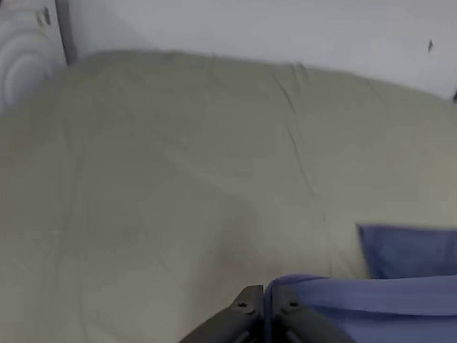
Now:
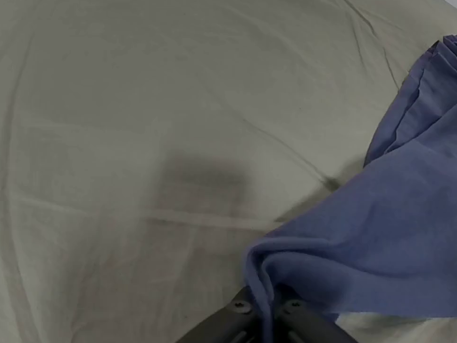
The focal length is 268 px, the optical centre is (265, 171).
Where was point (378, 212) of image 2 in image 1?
out of view
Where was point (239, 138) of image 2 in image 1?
out of view
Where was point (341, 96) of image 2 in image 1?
hidden
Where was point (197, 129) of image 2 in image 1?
out of view
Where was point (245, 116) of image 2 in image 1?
out of view
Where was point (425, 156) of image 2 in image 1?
out of view
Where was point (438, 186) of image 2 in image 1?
out of view
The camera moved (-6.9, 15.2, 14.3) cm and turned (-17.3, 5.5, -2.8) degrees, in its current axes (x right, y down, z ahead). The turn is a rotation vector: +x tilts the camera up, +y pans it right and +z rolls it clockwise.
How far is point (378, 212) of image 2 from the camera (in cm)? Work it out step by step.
Same point in image 1: out of view, so can't triangulate
Depth ≈ 14.1 cm
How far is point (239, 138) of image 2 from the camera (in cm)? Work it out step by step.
Same point in image 1: out of view, so can't triangulate
Depth ≈ 15.6 cm
